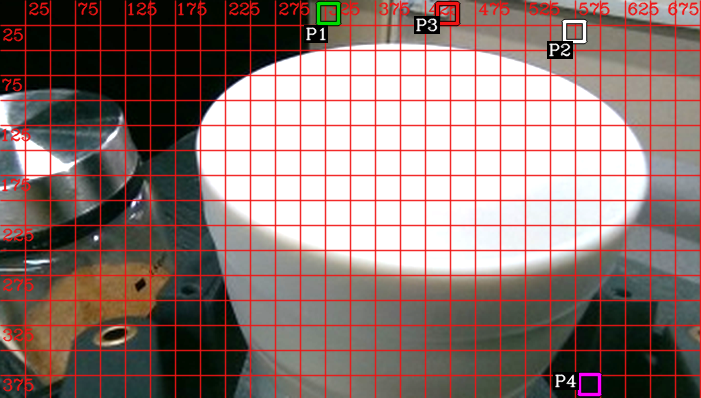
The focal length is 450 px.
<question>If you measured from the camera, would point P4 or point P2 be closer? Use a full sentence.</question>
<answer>Measured from the camera, the closer of point P4 and point P2 is point P4.</answer>
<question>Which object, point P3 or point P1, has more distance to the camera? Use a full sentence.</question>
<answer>Comparing how far point P3 and point P1 are from the camera, the farther is point P1.</answer>
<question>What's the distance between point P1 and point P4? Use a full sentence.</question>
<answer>The distance from point P1 to point P4 is 1.89 m.</answer>
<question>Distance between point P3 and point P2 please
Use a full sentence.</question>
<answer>The distance of point P3 from point P2 is about 0.41 m.</answer>
